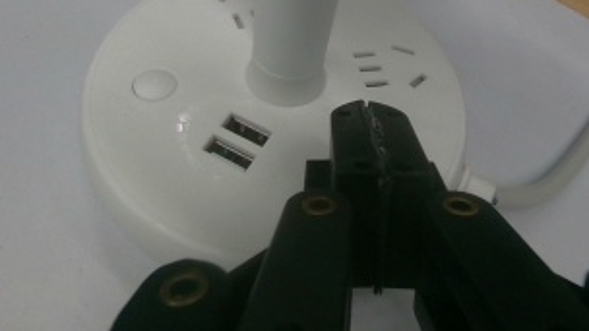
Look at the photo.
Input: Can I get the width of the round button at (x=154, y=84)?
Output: about 1.2 cm
